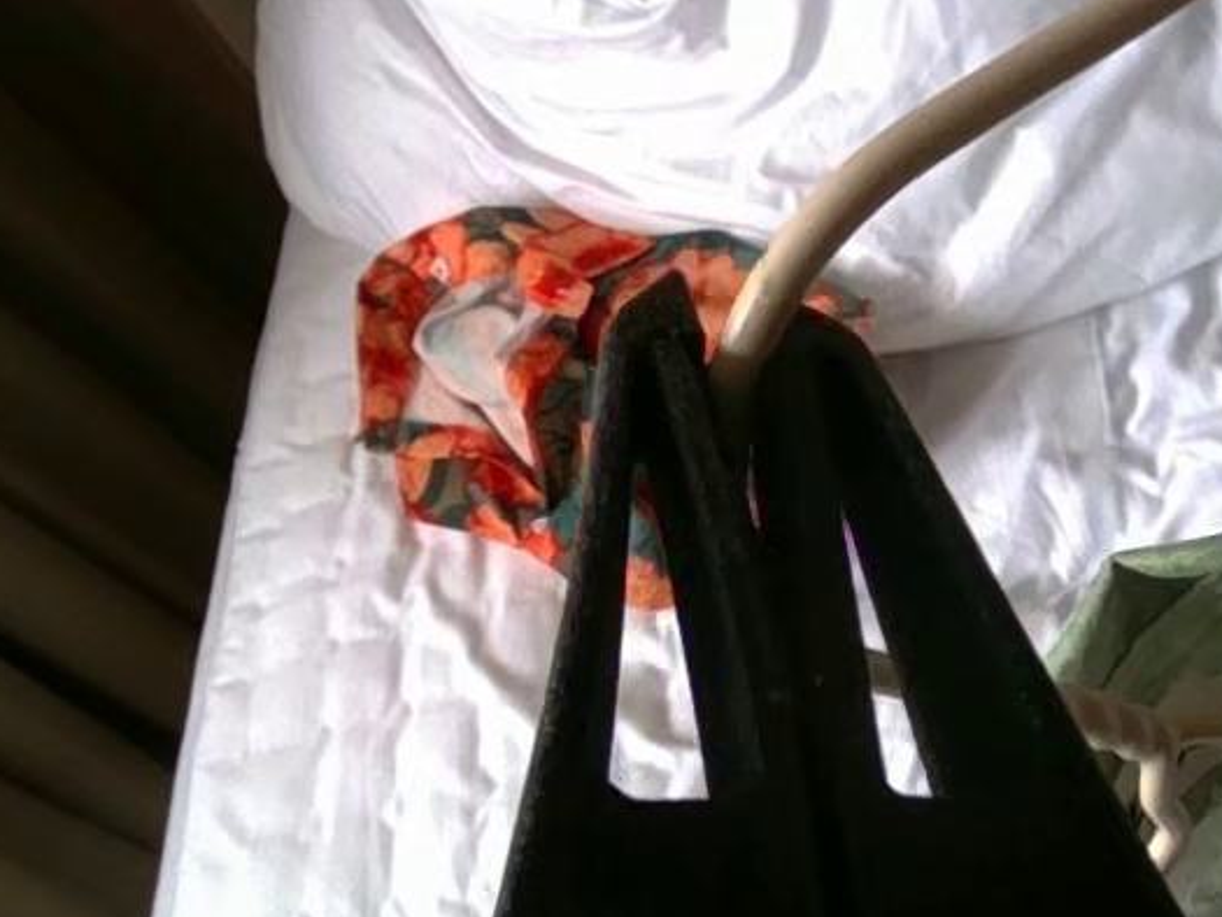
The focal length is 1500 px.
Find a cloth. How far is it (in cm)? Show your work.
Location: (489, 299)
Opposite edges: (422, 520), (585, 222)
Size in the image = sqrt((585 - 422)**2 + (520 - 222)**2) = 340 px
Actual size ~ 24.1 cm
Depth = focal length * actual size / size in the image = 1500 * 24.1 / 340 = 106.3 cm
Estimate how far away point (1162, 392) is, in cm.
85.1
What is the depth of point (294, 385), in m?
1.26
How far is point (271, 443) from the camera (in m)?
1.23
